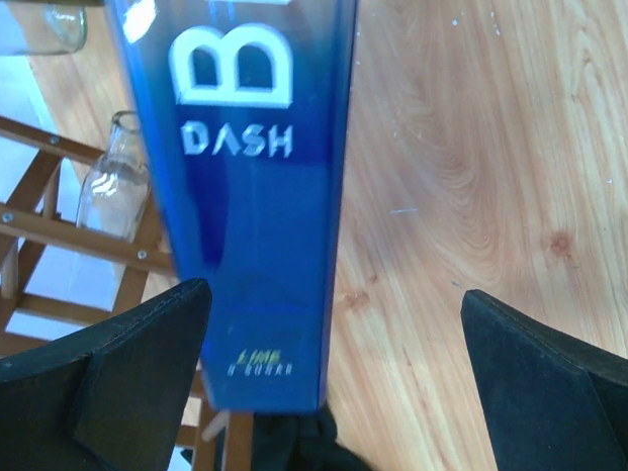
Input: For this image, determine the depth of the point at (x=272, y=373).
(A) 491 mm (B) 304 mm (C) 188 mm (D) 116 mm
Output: C
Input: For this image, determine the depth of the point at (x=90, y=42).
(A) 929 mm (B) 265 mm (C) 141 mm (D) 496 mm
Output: D
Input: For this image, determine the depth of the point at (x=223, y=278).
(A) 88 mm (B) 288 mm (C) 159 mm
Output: C
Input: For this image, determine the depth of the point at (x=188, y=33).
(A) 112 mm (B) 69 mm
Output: A
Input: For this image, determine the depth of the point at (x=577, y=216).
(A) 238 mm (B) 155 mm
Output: A
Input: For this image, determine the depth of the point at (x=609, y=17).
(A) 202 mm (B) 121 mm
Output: A
